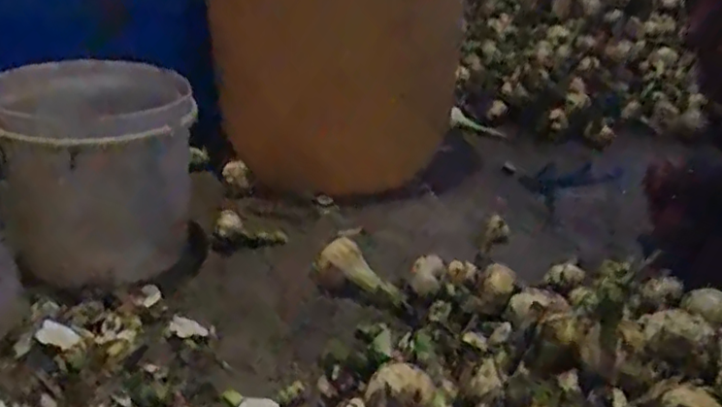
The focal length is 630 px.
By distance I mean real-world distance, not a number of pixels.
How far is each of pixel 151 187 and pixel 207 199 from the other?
0.274 meters

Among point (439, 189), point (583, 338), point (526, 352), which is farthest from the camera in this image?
point (439, 189)

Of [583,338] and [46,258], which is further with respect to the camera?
[46,258]

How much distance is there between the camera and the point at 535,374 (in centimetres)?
57.4

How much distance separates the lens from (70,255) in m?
0.770

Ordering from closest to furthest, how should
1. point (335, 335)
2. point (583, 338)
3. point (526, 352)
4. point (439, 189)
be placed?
point (583, 338)
point (526, 352)
point (335, 335)
point (439, 189)

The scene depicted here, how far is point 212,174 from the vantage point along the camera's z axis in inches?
44.69

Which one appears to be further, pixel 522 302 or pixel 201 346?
pixel 201 346

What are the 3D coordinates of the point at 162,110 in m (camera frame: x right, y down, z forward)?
(-0.287, -0.134, 0.905)

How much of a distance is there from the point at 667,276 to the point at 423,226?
15.22 inches

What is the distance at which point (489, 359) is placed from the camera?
615 millimetres

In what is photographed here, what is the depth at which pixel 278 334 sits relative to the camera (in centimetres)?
79.9

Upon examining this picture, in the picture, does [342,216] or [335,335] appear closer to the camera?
[335,335]

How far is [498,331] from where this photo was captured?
686 mm

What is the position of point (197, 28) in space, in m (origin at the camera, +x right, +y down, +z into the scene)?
(-0.288, -0.307, 1.105)

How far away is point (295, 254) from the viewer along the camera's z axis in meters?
0.921

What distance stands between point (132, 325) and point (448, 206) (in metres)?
0.471

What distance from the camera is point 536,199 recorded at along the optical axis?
811 mm

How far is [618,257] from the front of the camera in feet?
2.530

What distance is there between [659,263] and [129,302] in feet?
2.060

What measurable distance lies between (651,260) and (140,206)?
642 millimetres

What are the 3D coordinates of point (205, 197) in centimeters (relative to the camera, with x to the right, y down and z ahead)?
(-27.9, -1.0, 112.2)

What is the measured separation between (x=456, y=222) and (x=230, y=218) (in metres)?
0.337
